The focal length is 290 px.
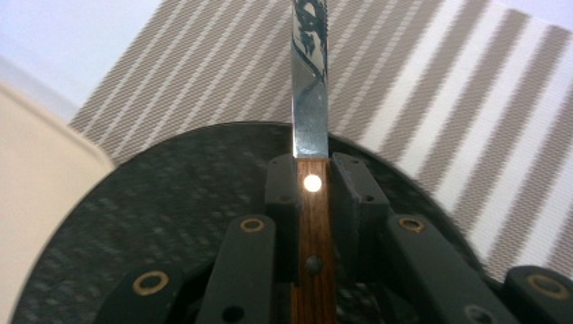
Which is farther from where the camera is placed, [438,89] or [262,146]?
[438,89]

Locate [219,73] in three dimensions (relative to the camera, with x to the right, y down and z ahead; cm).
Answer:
(-3.9, -5.2, 17.3)

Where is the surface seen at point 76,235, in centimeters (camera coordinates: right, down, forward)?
(-9.7, 3.4, 13.5)

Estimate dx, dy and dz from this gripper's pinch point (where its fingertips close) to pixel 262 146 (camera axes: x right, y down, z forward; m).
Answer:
(-0.020, -0.014, 0.026)

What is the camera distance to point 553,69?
0.156 metres

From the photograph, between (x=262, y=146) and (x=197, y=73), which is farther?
(x=197, y=73)

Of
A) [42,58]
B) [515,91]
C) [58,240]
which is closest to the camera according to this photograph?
[58,240]

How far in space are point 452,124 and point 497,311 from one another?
0.128 m

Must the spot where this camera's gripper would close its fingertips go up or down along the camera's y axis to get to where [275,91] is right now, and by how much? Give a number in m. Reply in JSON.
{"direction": "up", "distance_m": 0.047}

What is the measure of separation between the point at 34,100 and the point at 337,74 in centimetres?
18.6

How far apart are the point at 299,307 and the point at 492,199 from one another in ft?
0.392

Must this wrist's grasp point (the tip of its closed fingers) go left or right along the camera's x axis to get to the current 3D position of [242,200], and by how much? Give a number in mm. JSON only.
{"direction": "left", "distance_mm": 29}

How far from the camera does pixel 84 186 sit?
0.535ft

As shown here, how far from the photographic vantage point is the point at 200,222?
0.139m

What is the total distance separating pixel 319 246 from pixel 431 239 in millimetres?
32

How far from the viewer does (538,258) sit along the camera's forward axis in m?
0.137

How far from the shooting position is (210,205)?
139 mm

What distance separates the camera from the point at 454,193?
0.479 ft

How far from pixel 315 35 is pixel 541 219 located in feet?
0.457

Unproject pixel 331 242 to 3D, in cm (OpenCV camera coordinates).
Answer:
(1.3, 2.4, 8.6)

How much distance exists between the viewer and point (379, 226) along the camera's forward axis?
73 mm

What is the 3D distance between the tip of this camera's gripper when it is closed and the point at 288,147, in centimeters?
2.9

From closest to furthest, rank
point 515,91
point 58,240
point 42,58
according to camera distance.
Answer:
1. point 58,240
2. point 515,91
3. point 42,58

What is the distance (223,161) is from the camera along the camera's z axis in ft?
0.460

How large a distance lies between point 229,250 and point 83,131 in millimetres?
161

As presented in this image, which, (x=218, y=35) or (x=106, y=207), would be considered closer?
(x=106, y=207)

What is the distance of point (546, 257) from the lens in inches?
5.38
